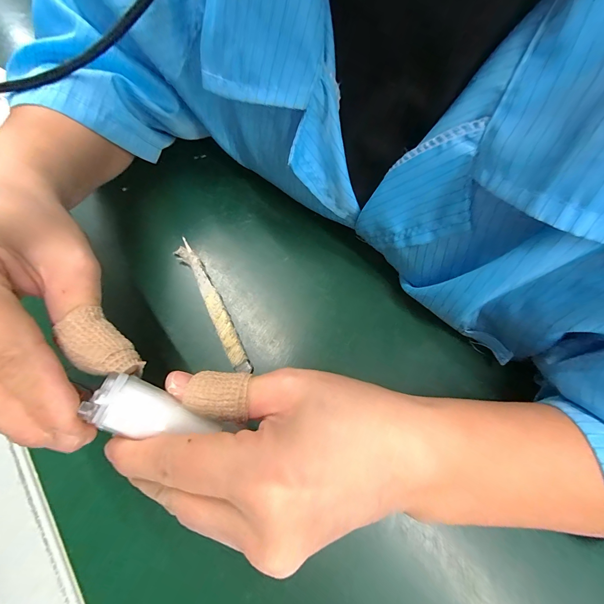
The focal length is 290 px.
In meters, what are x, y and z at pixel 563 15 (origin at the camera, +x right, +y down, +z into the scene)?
(0.085, -0.093, 0.094)

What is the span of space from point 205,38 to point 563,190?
18.1cm

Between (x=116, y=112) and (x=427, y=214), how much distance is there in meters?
0.221

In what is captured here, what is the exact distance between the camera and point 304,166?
7.31 inches

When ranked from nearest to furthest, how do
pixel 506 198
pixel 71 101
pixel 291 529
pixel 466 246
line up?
pixel 291 529, pixel 506 198, pixel 466 246, pixel 71 101

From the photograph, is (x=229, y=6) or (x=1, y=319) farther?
(x=229, y=6)

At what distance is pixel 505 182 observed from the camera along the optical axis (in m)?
0.119

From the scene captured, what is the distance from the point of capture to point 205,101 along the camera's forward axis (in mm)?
210

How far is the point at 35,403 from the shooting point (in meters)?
0.102

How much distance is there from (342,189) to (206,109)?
124 mm

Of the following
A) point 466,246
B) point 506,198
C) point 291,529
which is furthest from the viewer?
point 466,246

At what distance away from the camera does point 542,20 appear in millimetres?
98

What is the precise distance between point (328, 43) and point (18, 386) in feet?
0.663

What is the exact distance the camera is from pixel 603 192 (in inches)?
3.74

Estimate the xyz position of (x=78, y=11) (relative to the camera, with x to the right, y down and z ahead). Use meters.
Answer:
(-0.148, -0.192, 0.191)

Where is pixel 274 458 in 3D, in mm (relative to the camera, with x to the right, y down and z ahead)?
(-9, 49, 91)

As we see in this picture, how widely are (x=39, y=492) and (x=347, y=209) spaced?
0.262 metres

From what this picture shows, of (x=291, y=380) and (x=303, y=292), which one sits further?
(x=303, y=292)

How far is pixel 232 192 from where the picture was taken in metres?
0.271

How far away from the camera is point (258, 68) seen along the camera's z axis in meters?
0.152

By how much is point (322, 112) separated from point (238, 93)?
0.048 m

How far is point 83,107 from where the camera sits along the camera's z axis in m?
0.188

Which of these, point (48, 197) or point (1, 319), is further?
point (48, 197)
